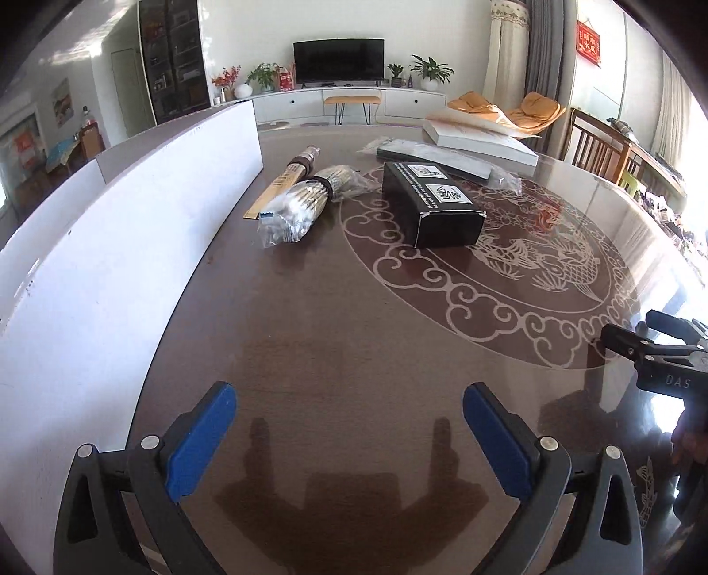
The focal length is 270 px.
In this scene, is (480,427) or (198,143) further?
(198,143)

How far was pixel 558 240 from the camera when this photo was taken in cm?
21.9

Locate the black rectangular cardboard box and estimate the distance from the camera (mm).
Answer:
[432,206], 181 mm

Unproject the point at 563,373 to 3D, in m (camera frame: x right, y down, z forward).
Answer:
(0.139, 0.043, 0.130)

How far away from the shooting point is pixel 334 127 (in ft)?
1.489

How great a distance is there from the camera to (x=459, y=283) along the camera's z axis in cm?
17.9

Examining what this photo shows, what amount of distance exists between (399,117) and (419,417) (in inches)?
112.74

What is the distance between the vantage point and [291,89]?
2.038 m

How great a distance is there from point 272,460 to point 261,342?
68 mm

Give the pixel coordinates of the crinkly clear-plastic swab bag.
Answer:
[297, 206]

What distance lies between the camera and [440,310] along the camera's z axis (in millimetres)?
164

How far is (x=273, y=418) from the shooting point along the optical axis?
0.408 feet

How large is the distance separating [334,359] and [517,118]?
2.417m

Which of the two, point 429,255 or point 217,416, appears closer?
point 217,416

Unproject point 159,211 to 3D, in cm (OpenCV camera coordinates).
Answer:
(-12.3, -6.3, 14.0)

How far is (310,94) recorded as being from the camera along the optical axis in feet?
6.711

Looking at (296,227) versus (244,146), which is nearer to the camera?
(296,227)

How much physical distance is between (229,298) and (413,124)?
2.845 meters

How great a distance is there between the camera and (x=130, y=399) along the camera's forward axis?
0.117m
